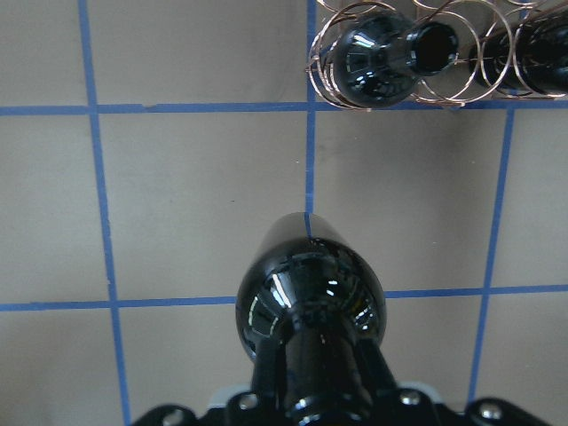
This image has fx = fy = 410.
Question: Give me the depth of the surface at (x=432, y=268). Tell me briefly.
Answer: Its depth is about 53.2 cm.

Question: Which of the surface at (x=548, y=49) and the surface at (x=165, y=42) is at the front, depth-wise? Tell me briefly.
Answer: The surface at (x=548, y=49).

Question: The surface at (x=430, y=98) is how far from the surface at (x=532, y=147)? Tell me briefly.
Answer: About 14.4 cm.

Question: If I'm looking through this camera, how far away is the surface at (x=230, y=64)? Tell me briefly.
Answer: Approximately 45.4 cm.

